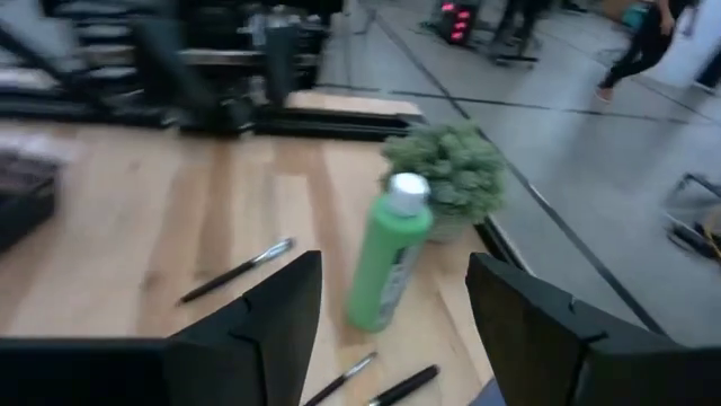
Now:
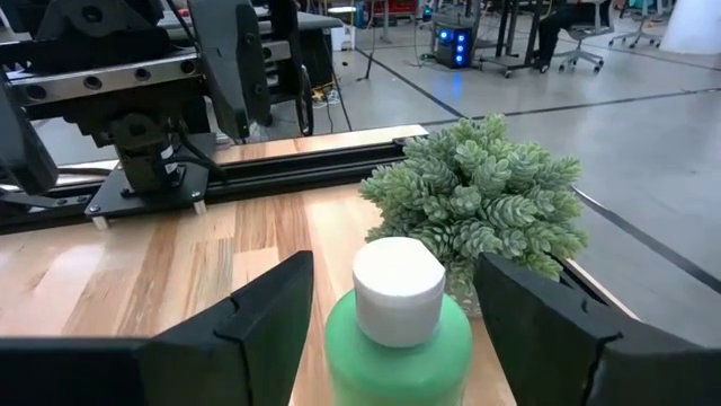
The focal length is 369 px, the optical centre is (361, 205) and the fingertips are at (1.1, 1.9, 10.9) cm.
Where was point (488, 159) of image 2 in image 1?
[460, 148]
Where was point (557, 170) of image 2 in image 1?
[495, 163]
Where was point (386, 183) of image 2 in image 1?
[397, 149]
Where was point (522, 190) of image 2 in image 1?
[474, 169]
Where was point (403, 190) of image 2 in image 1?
[407, 155]
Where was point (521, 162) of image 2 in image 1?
[478, 154]
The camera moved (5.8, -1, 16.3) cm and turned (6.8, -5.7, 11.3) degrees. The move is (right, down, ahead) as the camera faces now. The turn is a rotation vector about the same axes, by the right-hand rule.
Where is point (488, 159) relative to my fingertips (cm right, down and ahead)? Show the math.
Match in image 1: (460, 148)
Lens distortion: small
Without the rotation = (460, 148) rotated by (-6.8, 5.7, -11.3) degrees = (489, 169)
Shift in y = 169 − 159 = 10 px
Pixels from centre = 169 − 205 = -36 px
Depth = (focal length × move down − pixels from centre × move ahead) / shift = (369 × (-1) − (-36) × 16.3) / 10 = (-369 − (-586.8)) / 10 = 217.8 / 10 = 21.8 cm
Right of the camera = (x − centre x) × depth / focal length = (488 − 361) × 21.8 / 369 = 7.5 cm
Down from the camera = (y − centre y) × depth / focal length = (159 − 205) × 21.8 / 369 = -2.7 cm
From the fingertips = (right, down, depth) − fingertips = (7.5, -2.7, 21.8) − (1.1, 1.9, 10.9) = (6.4, -4.6, 10.9) cm
If I closed now, would that point be between the fingertips? no
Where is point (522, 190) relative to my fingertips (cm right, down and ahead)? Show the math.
Match in image 1: (474, 169)
Lens distortion: small, but the parallax is too slight for a reliable depth
Depth ≈ 22.8 cm
Right of the camera = (x − centre x) × depth / focal length = (522 − 361) × 22.8 / 369 = 9.9 cm
Down from the camera = (y − centre y) × depth / focal length = (190 − 205) × 22.8 / 369 = -0.9 cm
From the fingertips = (right, down, depth) − fingertips = (9.9, -0.9, 22.8) − (1.1, 1.9, 10.9) = (8.8, -2.8, 11.9) cm
If I closed now, would that point be between the fingertips? no
